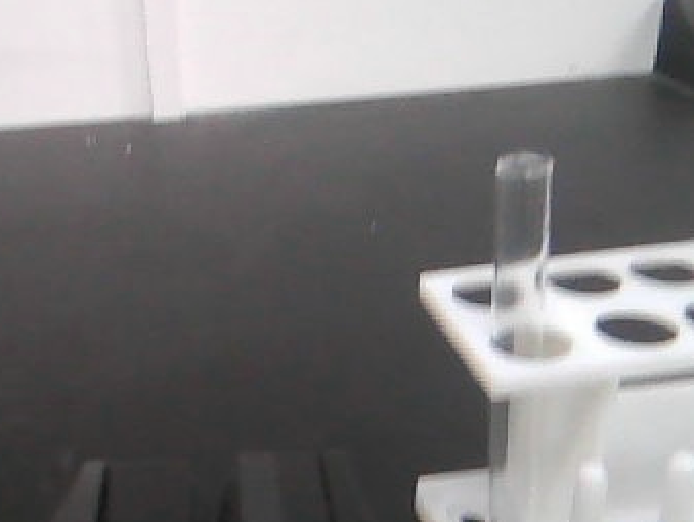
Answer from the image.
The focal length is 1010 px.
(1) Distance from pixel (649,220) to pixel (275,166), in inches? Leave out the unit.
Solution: 9.8
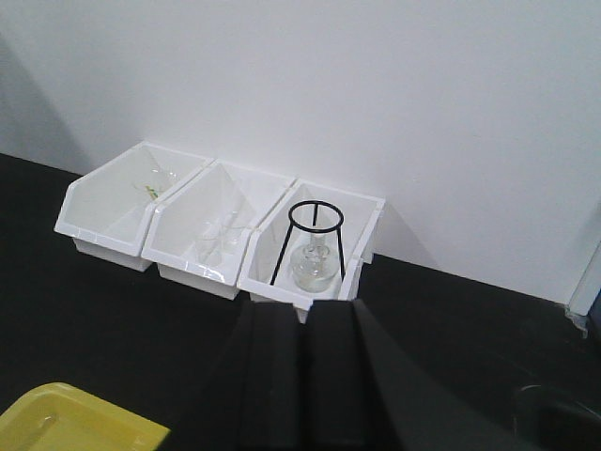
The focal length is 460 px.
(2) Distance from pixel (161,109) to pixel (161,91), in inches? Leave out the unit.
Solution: 1.3
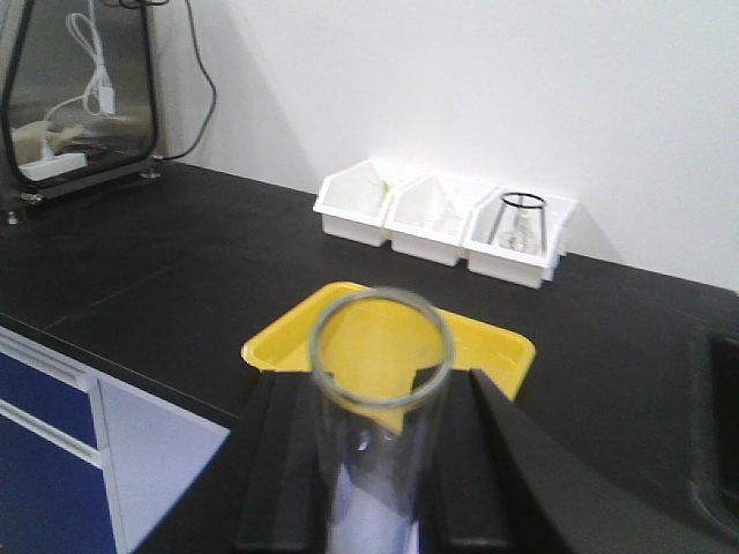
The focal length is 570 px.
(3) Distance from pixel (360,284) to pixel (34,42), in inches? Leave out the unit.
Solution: 32.6
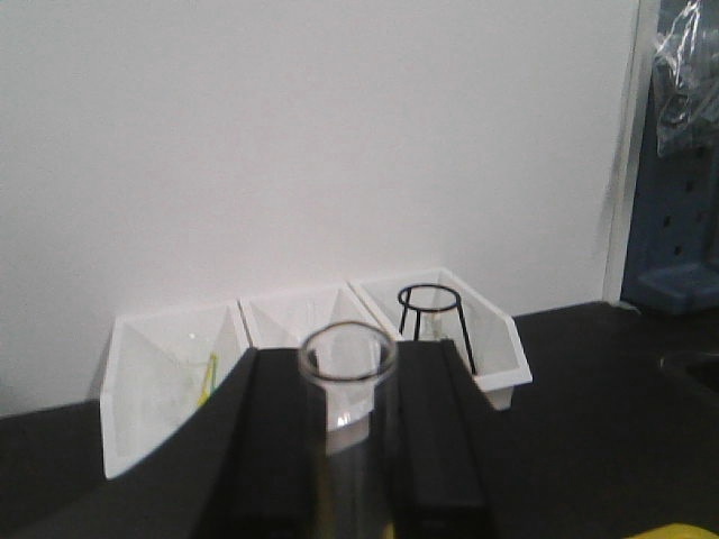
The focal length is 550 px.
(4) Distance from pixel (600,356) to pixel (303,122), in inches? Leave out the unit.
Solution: 21.2
